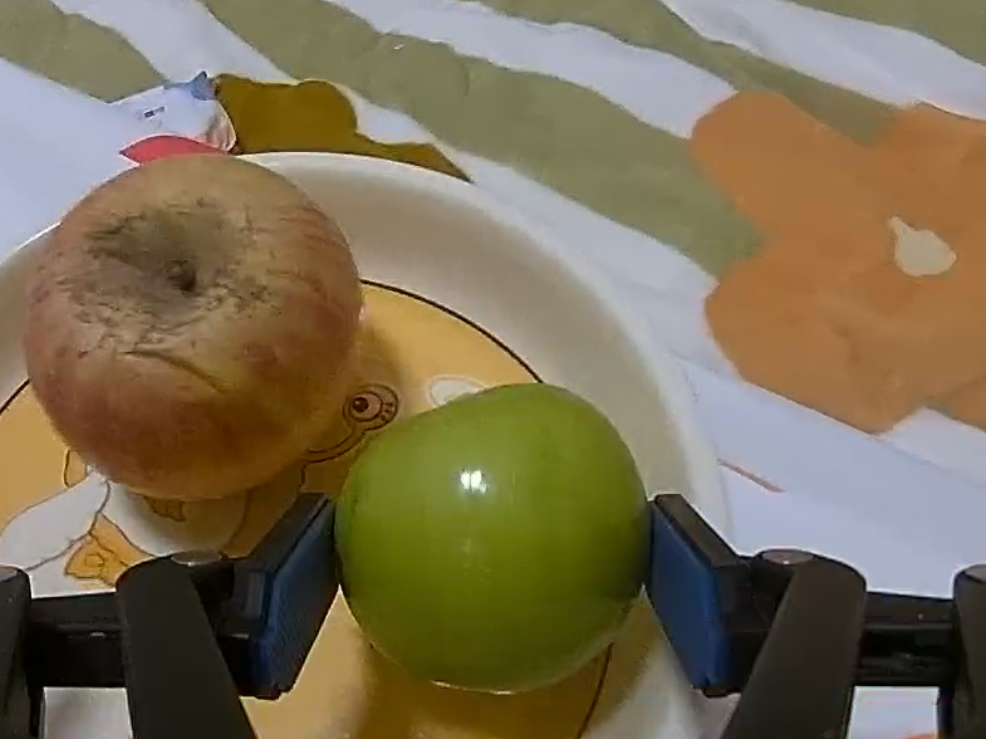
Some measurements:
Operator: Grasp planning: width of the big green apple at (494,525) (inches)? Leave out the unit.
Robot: 1.8
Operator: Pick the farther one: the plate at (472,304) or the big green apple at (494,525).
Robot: plate
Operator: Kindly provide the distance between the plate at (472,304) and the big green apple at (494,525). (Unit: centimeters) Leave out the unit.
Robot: 11.0
